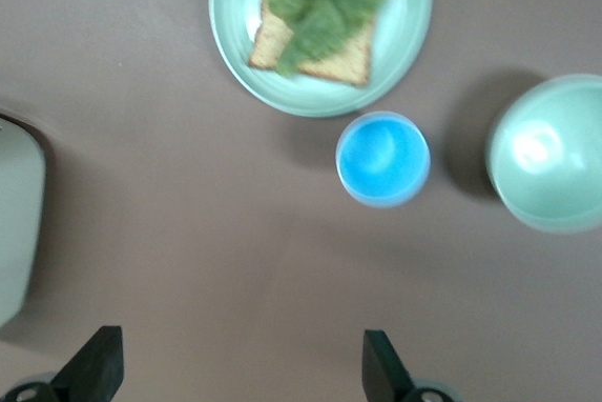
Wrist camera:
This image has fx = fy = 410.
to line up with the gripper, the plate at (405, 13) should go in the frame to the left.
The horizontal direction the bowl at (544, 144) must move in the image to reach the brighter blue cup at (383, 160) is left.
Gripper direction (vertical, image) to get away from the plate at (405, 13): down.
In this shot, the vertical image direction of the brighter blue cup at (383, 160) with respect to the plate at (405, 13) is down.
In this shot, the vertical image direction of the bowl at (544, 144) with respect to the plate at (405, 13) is down.
